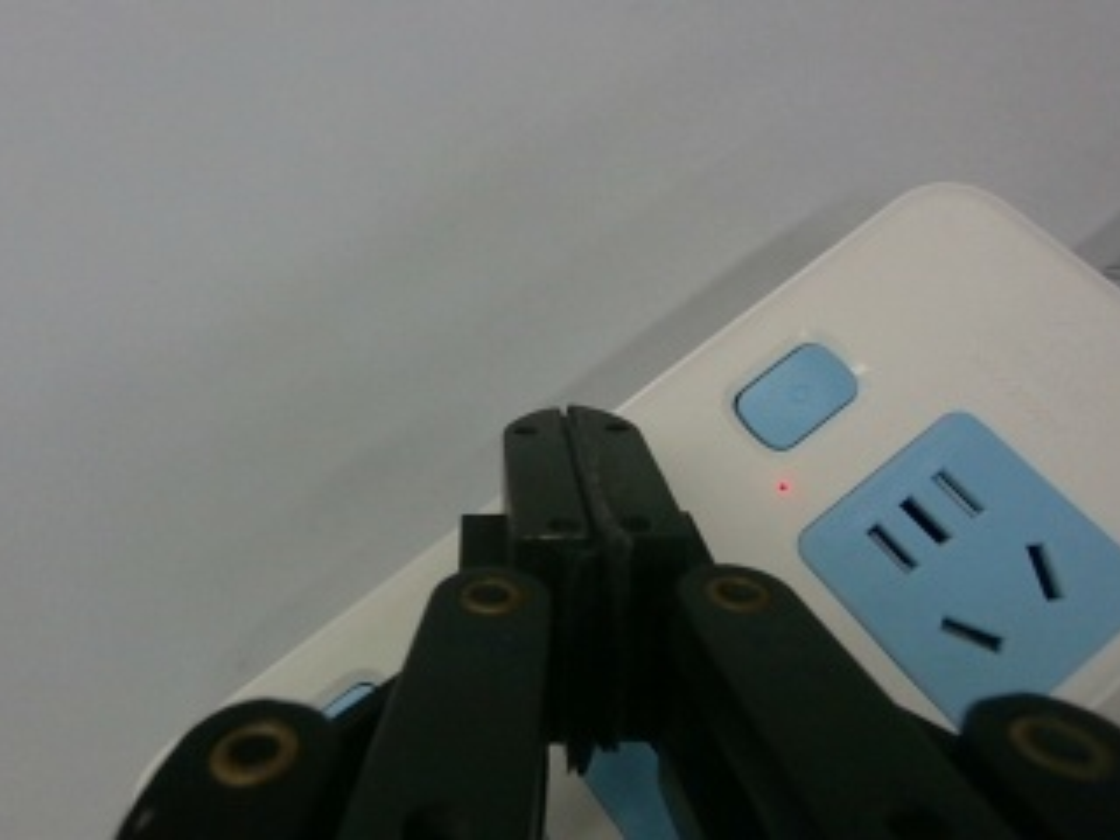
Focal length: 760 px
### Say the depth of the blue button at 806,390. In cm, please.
Approx. 11.8 cm

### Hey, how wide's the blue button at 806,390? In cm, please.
Approx. 1.1 cm

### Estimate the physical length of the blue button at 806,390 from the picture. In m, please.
Approx. 0.018 m

